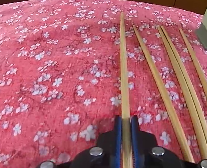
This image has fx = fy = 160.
How much farther than the pink flowered tablecloth located at column 22, row 82 is pixel column 170, row 8 from the camera?
Answer: 116 mm
How far are pixel column 115, row 150 and the pink flowered tablecloth located at column 22, row 82 from each other?
Answer: 113 mm
From this vantage point, how far off is pixel column 158, row 104?
Answer: 131 mm
Let me check the distance from pixel column 180, row 149 to pixel column 92, row 126.
Answer: 71 mm
How far off is pixel column 197, row 96 from whoever took this picture?
Answer: 136 mm
What's the camera depth reading for pixel column 92, row 126?
Answer: 117 mm
Does pixel column 155, row 3 lie beyond 500 mm of the camera? Answer yes or no.
Answer: Yes
